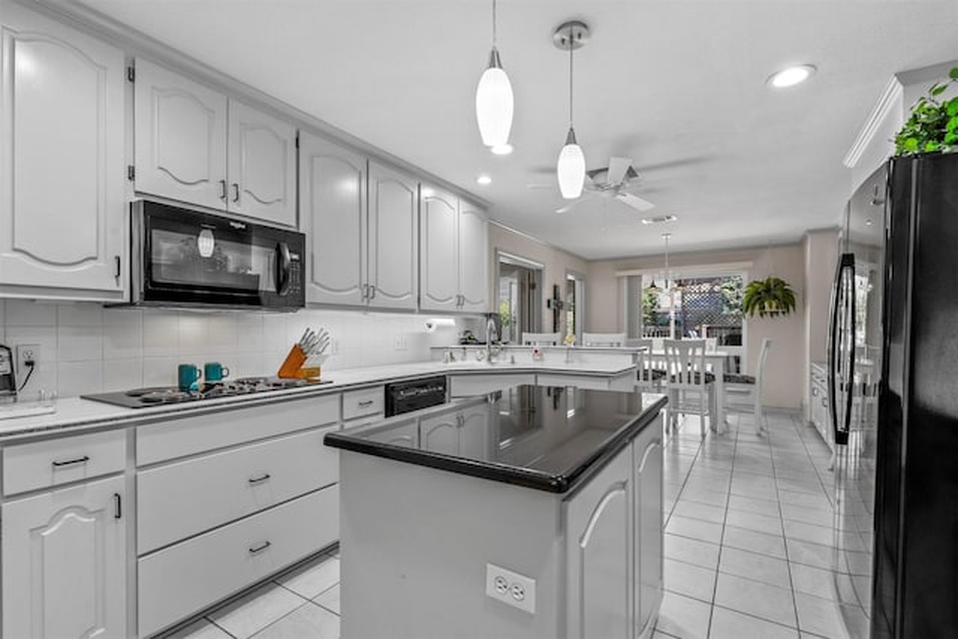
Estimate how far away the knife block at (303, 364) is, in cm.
255.1
